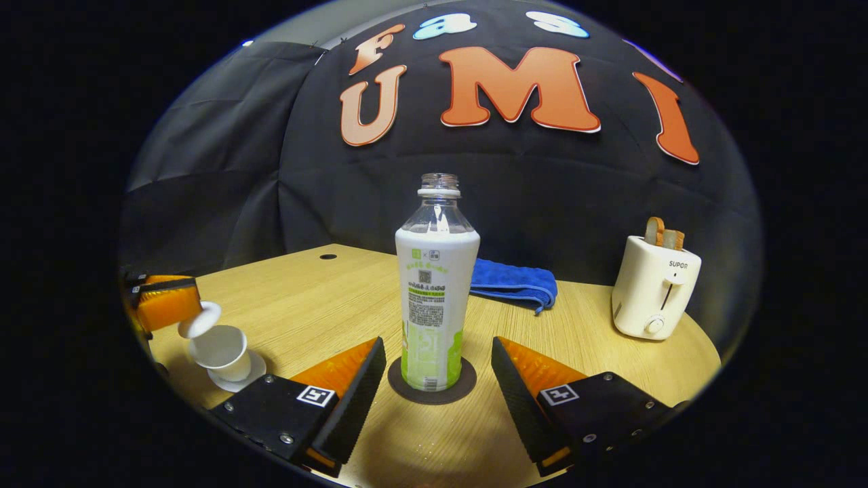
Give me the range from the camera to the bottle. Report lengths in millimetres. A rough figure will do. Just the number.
119
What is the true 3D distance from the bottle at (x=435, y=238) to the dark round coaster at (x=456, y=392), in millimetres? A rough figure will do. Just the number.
162
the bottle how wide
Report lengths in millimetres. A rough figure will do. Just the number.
45
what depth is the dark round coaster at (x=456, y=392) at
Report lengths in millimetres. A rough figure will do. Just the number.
158
